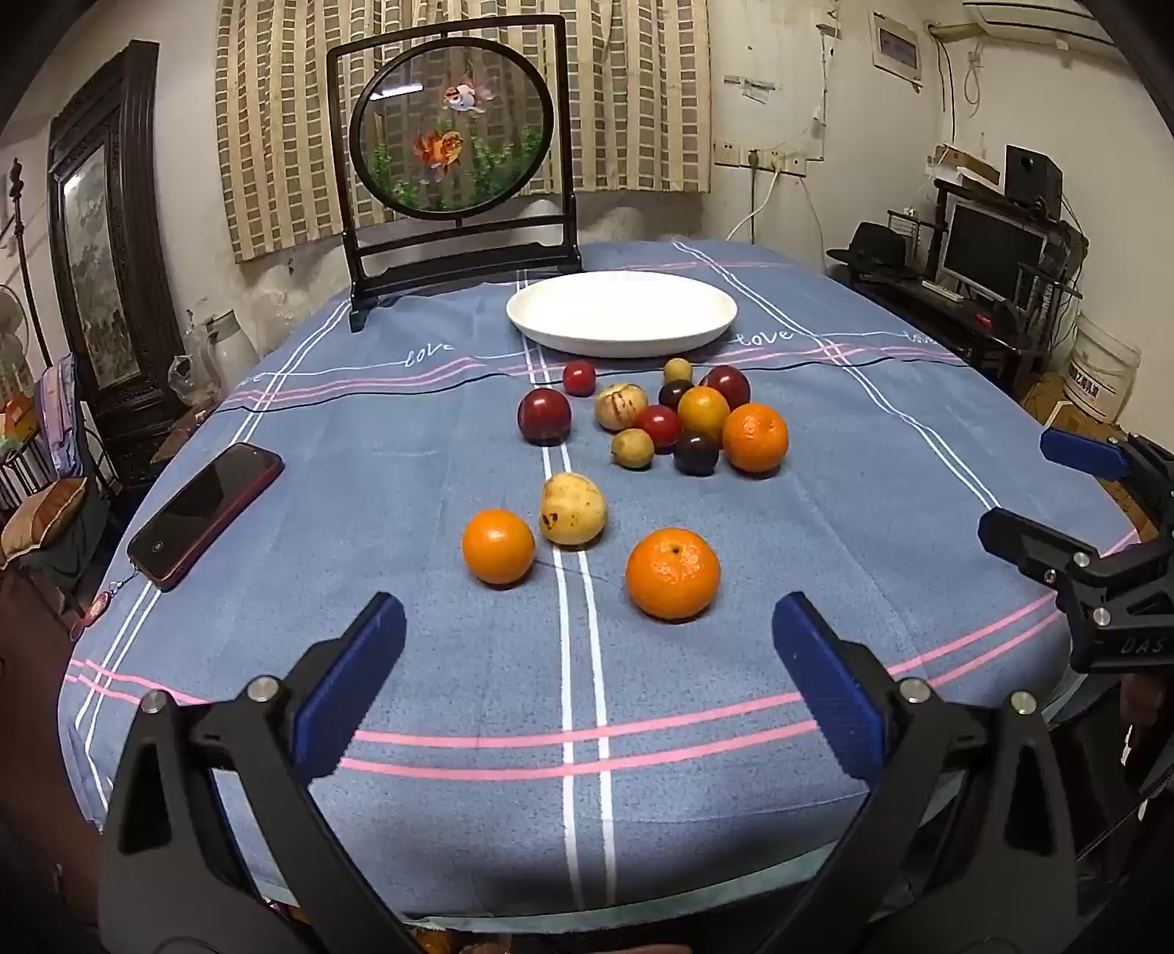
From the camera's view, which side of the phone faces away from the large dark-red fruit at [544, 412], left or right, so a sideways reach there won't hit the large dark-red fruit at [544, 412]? Left
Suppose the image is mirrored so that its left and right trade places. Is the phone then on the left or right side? Right
